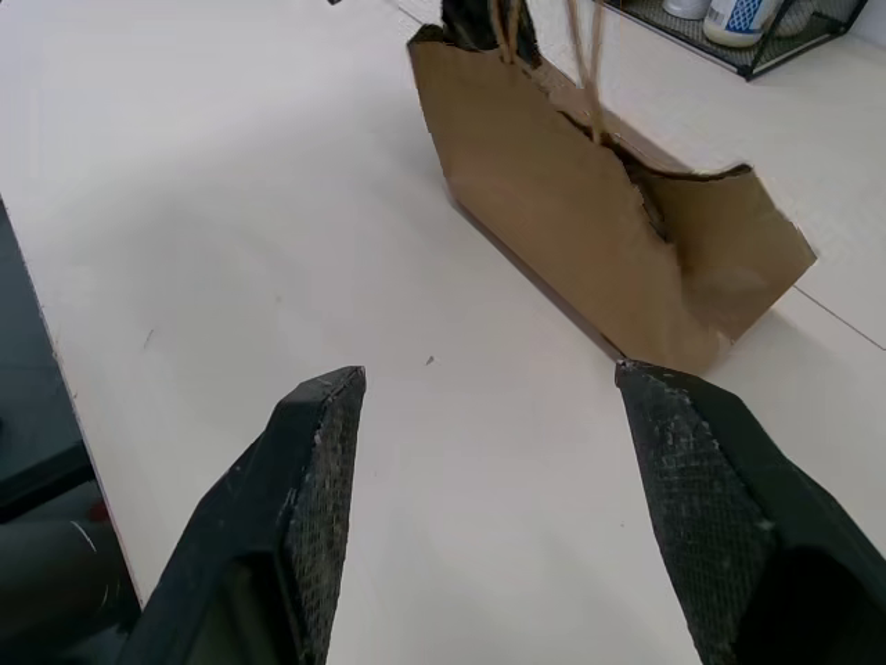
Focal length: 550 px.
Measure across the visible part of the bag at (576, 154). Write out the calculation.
True span ≈ 21.4 cm
Edge pixels: (458, 26), (741, 334)
Span in the image = √((741 - 458)² + (334 - 26)²) = 418 px
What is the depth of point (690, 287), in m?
0.248
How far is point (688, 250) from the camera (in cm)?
23.3
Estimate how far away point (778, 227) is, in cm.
22.0
